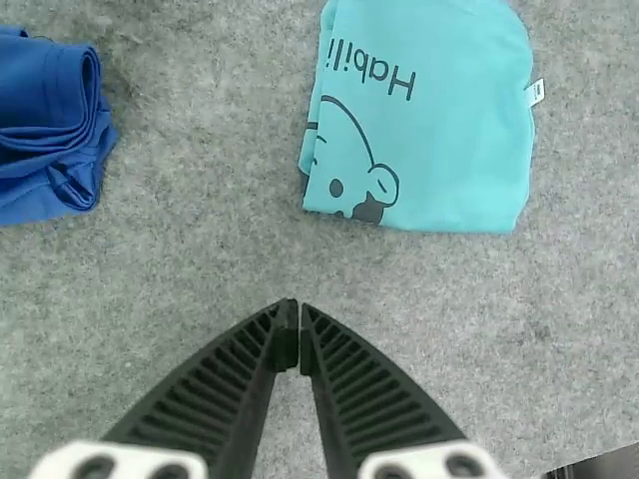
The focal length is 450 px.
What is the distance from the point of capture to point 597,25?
35.2 centimetres

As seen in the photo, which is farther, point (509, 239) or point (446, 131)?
point (509, 239)

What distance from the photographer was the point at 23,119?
225 mm

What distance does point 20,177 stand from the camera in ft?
0.741

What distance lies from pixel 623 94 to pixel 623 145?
0.041m

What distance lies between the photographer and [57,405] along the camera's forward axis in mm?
254

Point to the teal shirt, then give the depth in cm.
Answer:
(418,120), 29.5 cm

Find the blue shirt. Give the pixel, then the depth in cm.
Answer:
[44, 120], 22.8 cm

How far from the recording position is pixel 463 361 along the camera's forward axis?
31.9 centimetres

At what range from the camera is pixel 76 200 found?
0.244 m

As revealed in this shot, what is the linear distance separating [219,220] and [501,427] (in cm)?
24.7

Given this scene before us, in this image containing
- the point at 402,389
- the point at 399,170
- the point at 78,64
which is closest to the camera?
the point at 402,389

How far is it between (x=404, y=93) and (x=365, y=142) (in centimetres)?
4.3

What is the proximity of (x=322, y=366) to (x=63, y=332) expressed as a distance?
0.694ft

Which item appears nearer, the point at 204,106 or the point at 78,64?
the point at 78,64

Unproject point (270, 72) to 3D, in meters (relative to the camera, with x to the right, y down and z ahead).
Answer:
(-0.038, -0.107, 0.288)

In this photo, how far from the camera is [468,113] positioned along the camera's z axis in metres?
0.300

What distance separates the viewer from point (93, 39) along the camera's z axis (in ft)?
0.862

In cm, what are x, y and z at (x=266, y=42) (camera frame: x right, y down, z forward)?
(-4.1, -12.6, 28.8)
